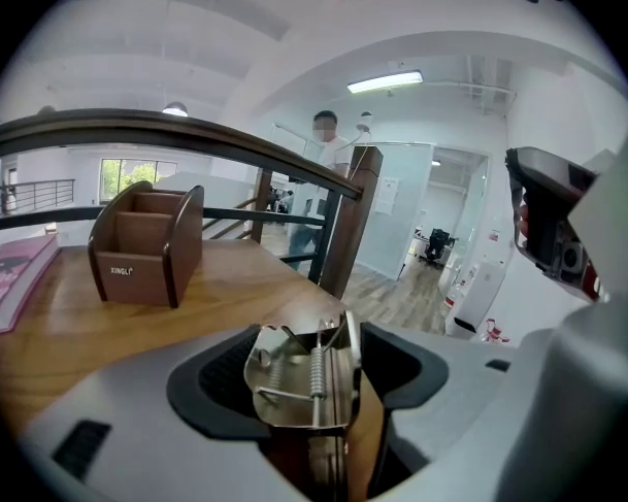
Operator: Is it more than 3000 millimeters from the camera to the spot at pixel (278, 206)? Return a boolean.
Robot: true
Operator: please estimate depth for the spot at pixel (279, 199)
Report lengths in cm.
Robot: 505.3 centimeters
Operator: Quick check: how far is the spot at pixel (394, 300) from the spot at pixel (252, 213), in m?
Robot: 2.004 meters
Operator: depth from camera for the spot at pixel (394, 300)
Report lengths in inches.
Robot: 73.0 inches
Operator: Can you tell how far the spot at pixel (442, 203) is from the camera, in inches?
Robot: 156.5 inches
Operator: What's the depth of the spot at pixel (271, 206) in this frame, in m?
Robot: 4.931 meters
